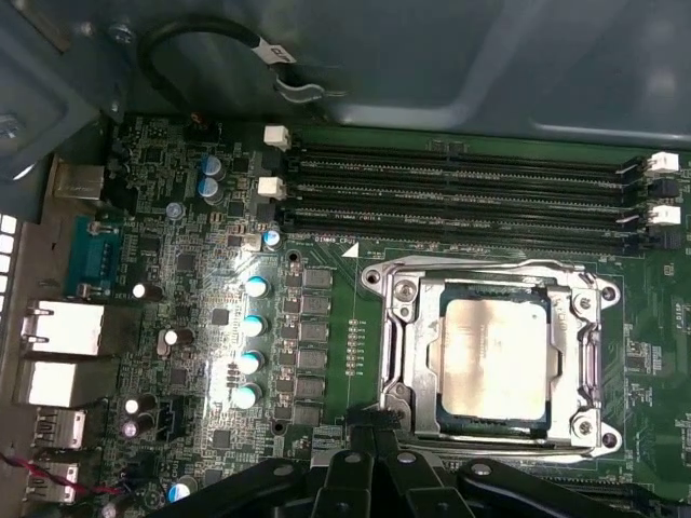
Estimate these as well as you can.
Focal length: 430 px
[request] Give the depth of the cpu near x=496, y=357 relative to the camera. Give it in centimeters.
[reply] 16.1 centimeters
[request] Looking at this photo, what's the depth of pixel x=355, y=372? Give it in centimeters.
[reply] 16.7 centimeters
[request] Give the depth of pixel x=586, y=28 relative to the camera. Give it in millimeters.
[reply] 117 millimeters
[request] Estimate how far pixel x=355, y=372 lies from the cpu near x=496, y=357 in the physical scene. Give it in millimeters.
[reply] 54 millimeters
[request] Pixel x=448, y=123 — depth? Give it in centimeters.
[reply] 17.7 centimeters
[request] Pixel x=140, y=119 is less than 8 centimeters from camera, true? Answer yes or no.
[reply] no
